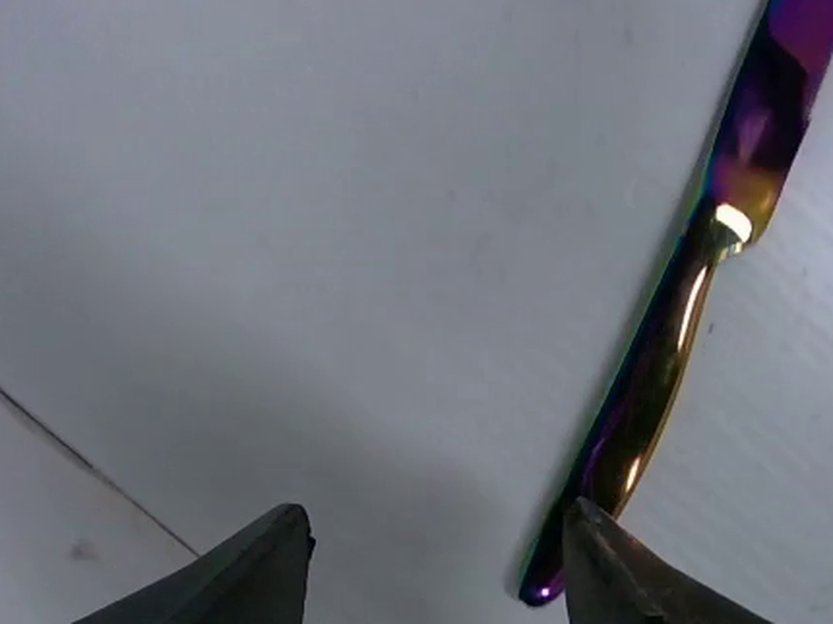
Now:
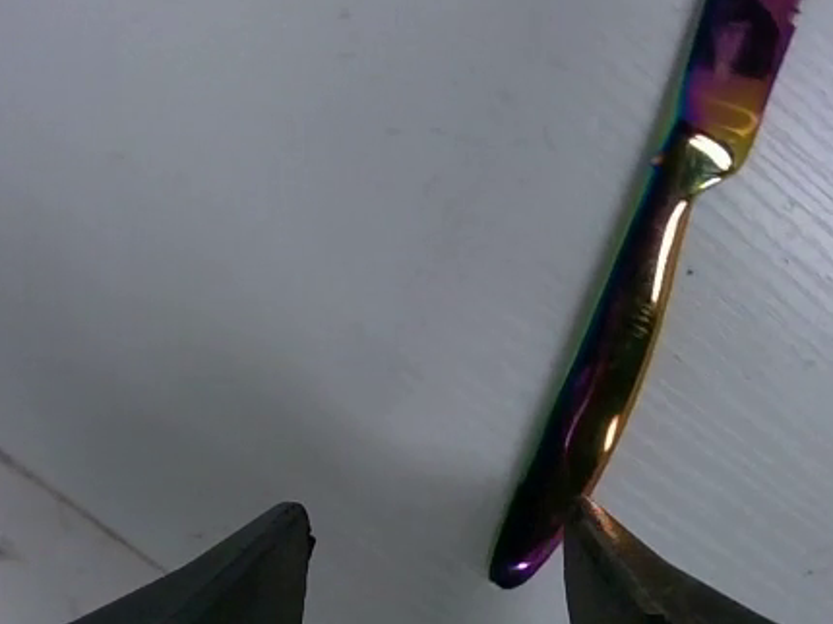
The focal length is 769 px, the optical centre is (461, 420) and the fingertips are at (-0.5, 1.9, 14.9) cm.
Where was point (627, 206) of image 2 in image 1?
[656, 267]
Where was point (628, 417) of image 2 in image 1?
[650, 458]
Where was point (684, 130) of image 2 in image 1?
[709, 205]
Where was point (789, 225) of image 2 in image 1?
[802, 291]
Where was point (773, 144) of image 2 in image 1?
[790, 219]
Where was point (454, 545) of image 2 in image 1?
[479, 563]
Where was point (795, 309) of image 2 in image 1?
[806, 366]
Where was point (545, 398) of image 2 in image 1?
[575, 435]
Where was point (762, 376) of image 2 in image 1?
[774, 426]
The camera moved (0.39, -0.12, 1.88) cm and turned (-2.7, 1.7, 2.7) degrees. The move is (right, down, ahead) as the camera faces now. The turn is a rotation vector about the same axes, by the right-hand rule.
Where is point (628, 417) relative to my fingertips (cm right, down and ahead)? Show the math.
In image 1: (650, 458)
Lens distortion: small
With the camera's turn undone = (650, 458) rotated by (2.7, -1.7, -2.7) degrees = (627, 413)
Parallax in y = 413 - 417 = -4 px, too small to triangulate
Estimated depth ≈ 16.6 cm
Right of the camera = (x - centre x) * depth / focal length = (628 - 461) * 16.6 / 769 = 3.6 cm
Down from the camera = (y - centre y) * depth / focal length = (417 - 420) * 16.6 / 769 = -0.1 cm
Offset = (right, down, depth) - fingertips = (3.6, -0.1, 16.6) - (-0.5, 1.9, 14.9) = (4.1, -2.0, 1.7) cm
Between the fingers? no
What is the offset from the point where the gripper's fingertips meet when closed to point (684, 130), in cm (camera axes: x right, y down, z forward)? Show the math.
In image 1: (709, 205)
Lens distortion: small
With the camera's turn undone = (709, 205) rotated by (2.7, -1.7, -2.7) degrees = (676, 156)
Parallax in y = 156 - 130 = 26 px
Pixels from centre = 156 - 420 = -264 px
Depth = (focal length * move down - pixels from centre * move ahead) / parallax = (769 * (-0.12) - (-264) * 1.88) / 26 = (-92.28 - (-496.32)) / 26 = 404.04 / 26 = 15.5 cm
Right of the camera = (x - centre x) * depth / focal length = (684 - 461) * 15.5 / 769 = 4.5 cm
Down from the camera = (y - centre y) * depth / focal length = (130 - 420) * 15.5 / 769 = -5.8 cm
Offset = (right, down, depth) - fingertips = (4.5, -5.8, 15.5) - (-0.5, 1.9, 14.9) = (5.0, -7.7, 0.6) cm
Between the fingers? no
